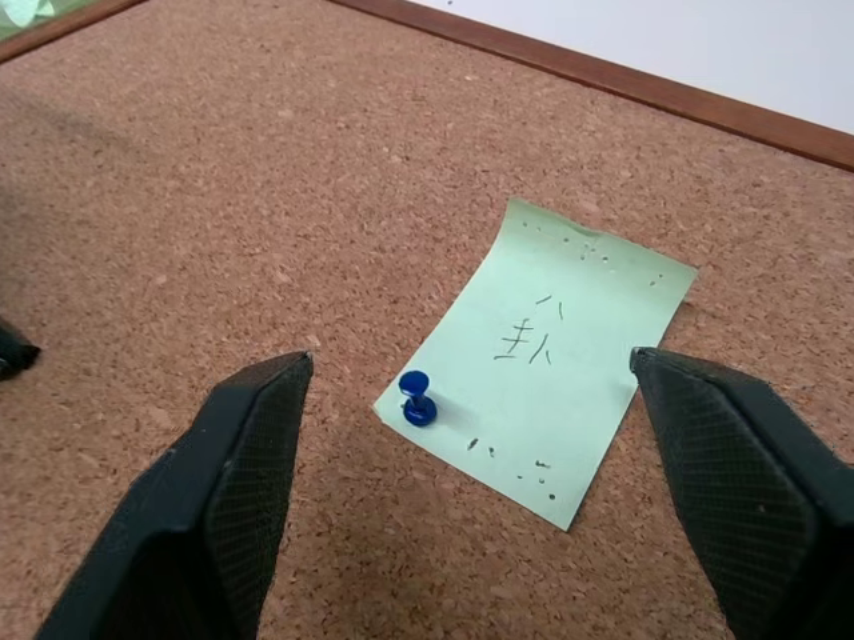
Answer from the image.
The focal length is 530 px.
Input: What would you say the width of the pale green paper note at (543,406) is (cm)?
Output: 5.0cm
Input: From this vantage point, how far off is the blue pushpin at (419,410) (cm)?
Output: 12.0cm
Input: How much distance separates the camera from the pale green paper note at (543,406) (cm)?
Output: 12.3cm
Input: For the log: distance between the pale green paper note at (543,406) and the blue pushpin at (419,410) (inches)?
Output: 1.1in
